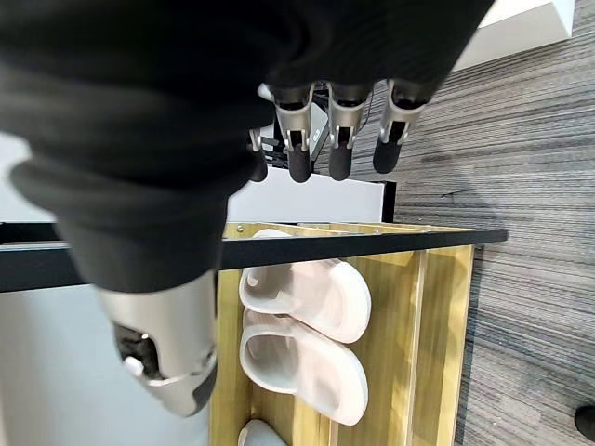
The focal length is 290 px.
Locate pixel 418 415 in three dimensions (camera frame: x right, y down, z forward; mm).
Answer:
(279, 373, 597)

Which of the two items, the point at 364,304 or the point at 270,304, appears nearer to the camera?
the point at 364,304

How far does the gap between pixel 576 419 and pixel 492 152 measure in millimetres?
497

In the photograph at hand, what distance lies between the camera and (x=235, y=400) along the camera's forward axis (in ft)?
1.58

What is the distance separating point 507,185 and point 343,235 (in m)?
0.46

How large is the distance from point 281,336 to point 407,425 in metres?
0.27

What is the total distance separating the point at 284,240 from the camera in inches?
10.14

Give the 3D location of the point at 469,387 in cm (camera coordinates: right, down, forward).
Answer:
(40.1, 33.0, 62.3)

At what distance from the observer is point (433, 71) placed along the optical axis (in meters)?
0.07

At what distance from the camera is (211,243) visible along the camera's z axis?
2.47 inches

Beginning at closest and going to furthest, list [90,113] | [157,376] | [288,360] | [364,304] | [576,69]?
[90,113] < [157,376] < [364,304] < [288,360] < [576,69]

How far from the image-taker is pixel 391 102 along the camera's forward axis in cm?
13.5

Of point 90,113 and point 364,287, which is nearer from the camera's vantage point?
point 90,113

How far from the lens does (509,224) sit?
56.2cm

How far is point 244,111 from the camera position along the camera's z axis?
0.185 feet

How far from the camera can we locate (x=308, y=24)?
0.185ft

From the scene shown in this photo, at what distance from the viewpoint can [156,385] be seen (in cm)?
6.7

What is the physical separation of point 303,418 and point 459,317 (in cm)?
36.6

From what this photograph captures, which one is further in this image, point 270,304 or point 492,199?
point 492,199

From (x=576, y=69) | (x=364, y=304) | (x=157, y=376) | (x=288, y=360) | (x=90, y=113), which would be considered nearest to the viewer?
(x=90, y=113)

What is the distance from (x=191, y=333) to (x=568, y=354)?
0.70m

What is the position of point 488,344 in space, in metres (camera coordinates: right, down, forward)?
(0.419, 0.224, 0.594)

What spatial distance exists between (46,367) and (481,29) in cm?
78.9
